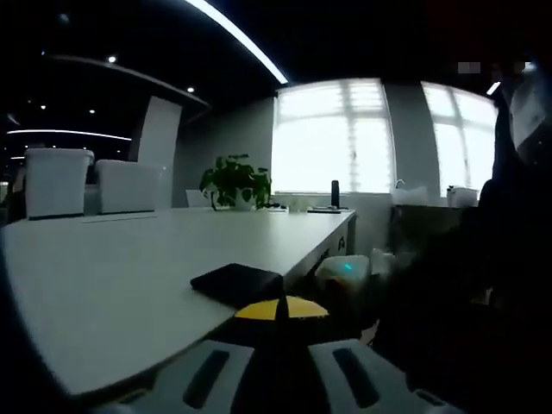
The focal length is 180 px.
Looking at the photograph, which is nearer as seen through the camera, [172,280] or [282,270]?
[172,280]

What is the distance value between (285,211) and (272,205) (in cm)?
44.5

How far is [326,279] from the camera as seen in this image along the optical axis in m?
0.167

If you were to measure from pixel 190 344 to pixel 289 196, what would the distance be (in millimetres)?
2491

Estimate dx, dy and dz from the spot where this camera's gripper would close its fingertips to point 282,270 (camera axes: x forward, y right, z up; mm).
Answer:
(31, 3, -3)

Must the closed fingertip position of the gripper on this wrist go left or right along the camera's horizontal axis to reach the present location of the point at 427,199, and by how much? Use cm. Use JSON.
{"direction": "right", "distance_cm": 138.8}

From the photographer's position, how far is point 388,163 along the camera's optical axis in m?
2.044

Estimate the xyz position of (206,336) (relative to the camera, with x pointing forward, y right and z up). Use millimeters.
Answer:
(64, -35, -59)

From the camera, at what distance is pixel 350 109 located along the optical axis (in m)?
2.219

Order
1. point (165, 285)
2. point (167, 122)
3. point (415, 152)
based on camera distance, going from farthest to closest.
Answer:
point (167, 122), point (415, 152), point (165, 285)

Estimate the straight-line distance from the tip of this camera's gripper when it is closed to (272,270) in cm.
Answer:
3.1

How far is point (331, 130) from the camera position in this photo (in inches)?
92.83

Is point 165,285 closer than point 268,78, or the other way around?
point 165,285

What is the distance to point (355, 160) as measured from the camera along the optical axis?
2.234 metres

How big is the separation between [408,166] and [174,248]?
2538mm

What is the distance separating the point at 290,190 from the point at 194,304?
101.69 inches

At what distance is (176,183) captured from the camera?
3906 mm

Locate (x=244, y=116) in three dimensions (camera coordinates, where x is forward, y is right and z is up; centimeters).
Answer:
(298.6, -68.7, 171.3)

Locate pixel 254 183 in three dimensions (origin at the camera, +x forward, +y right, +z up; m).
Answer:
(0.945, -0.147, 0.142)

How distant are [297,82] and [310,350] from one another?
332.6 cm

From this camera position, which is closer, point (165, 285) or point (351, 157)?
point (165, 285)

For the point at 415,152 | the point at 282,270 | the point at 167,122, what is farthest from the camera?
the point at 167,122

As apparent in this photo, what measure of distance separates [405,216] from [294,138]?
6.189 ft

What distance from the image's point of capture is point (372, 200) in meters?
2.064

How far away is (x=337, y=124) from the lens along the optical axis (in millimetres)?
2316

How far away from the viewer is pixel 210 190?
96.7 cm

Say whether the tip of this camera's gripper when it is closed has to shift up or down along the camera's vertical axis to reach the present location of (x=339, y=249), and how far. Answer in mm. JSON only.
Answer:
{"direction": "down", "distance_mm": 62}
